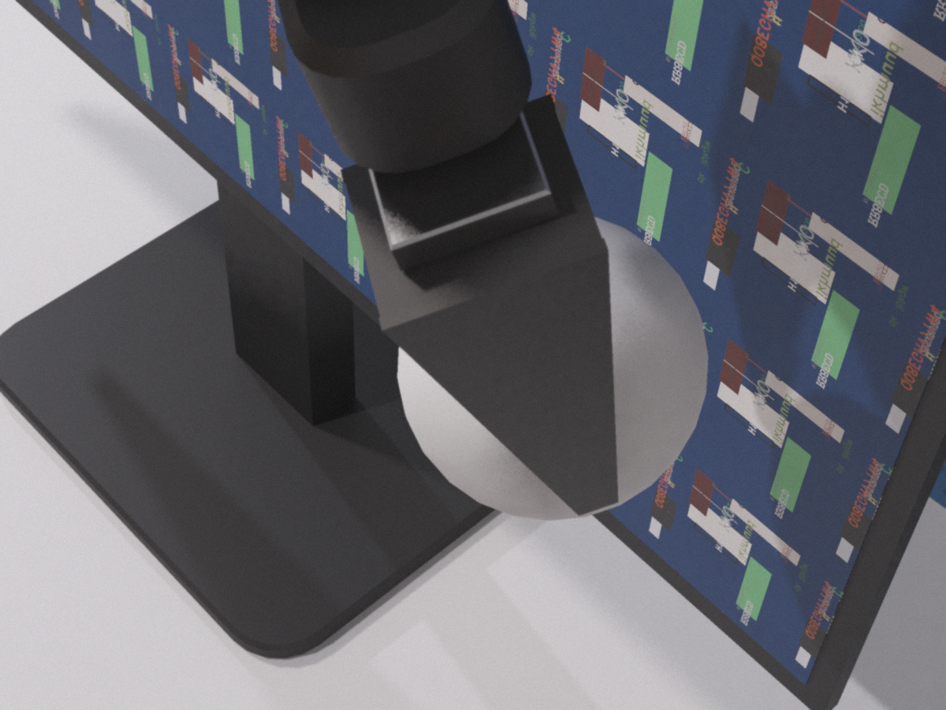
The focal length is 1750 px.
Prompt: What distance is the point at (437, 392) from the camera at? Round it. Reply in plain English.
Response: From the lens, the point at (437, 392) is about 36 cm away.

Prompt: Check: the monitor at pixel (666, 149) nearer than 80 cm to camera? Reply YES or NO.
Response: YES

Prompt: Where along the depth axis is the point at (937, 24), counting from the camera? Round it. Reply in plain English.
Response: The camera is separated from the point at (937, 24) by 36 cm.

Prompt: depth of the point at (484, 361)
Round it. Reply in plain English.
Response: Seen from the camera, the point at (484, 361) lies at a depth of 27 cm.

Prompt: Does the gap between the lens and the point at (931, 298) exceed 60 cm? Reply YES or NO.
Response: NO

